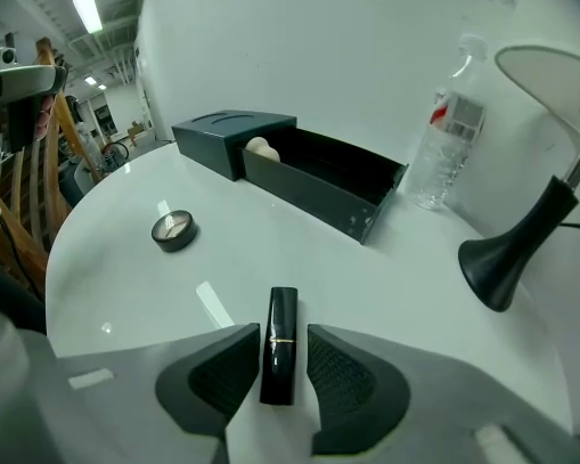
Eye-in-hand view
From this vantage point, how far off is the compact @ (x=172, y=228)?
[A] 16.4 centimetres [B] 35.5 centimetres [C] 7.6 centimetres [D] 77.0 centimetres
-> [A] 16.4 centimetres
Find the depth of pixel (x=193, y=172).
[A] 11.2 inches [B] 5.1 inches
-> [A] 11.2 inches
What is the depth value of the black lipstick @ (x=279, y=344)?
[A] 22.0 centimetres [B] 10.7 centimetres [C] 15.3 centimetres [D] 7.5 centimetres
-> [B] 10.7 centimetres
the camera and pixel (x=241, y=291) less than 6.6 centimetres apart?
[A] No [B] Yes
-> [A] No
